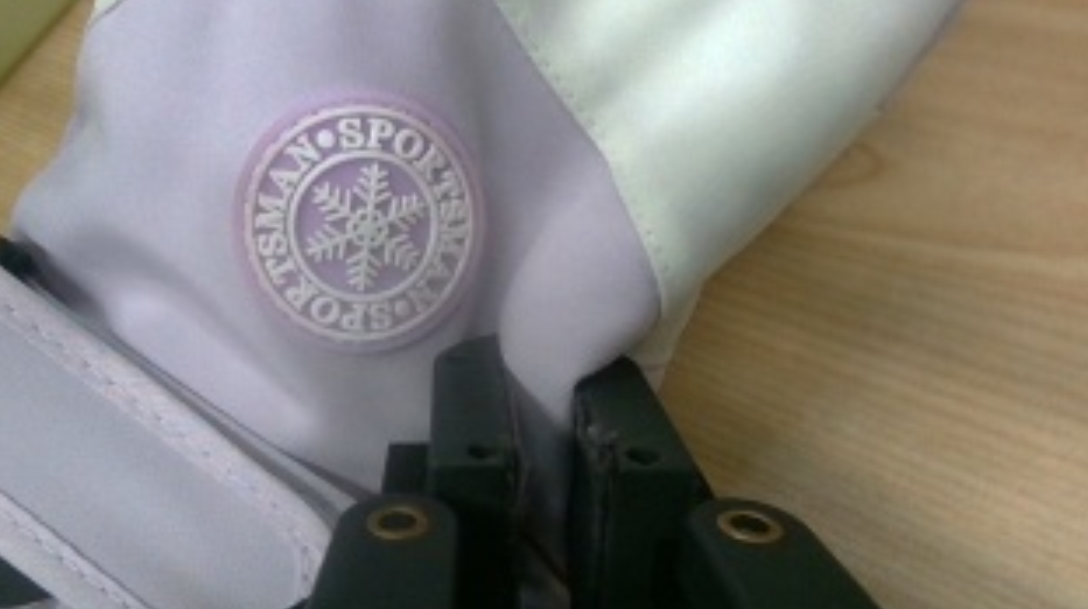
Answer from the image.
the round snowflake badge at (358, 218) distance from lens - 8.2 cm
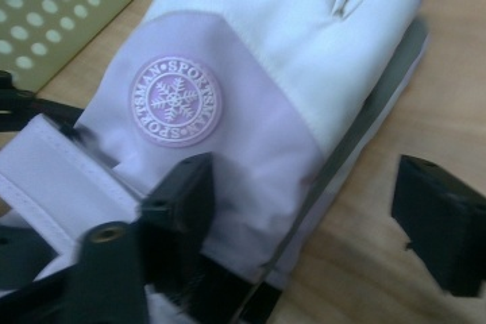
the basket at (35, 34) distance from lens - 22.3 cm
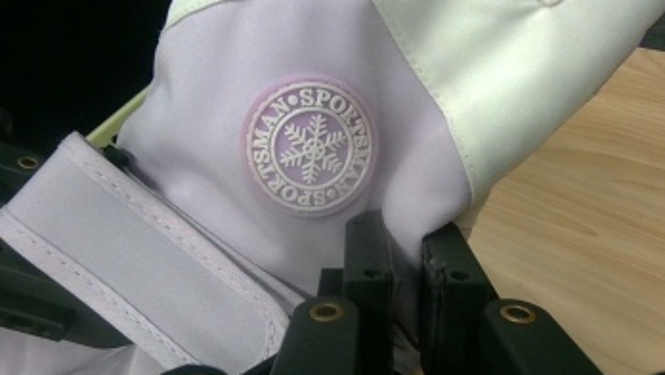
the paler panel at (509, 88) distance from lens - 8.1 cm
